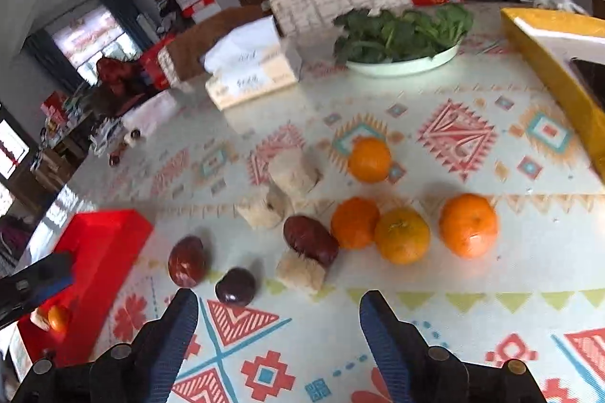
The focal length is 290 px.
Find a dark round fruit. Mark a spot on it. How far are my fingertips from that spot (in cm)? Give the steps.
Where the fingertips would meet: pixel (279, 297), depth ≈ 12.9 cm
Dark round fruit: pixel (235, 286), depth ≈ 19.0 cm
Ahead = object depth - fingertip depth = 19.0 - 12.9 = 6.1 cm
Right of the fingertips ≈ -2.9 cm
Down from the fingertips ≈ 1.0 cm
Straight-line distance = √(ahead² + right² + down²) = √(6.1² + (-2.9)² + 1.0²) = 6.8 cm
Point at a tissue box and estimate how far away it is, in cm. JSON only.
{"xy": [254, 72], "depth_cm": 39.0}
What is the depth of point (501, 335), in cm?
11.2
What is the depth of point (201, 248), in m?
0.239
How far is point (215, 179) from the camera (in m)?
0.329
